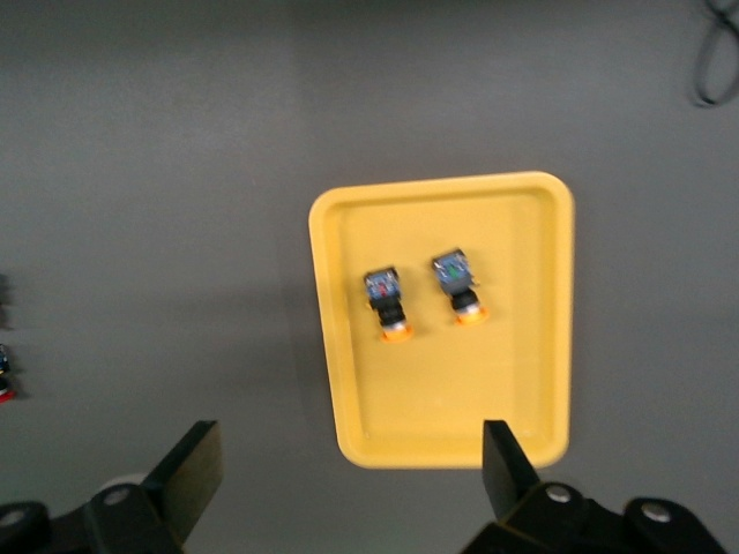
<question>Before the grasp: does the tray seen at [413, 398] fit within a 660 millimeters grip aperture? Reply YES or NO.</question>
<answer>YES</answer>
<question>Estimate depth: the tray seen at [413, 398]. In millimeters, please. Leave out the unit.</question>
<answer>540</answer>
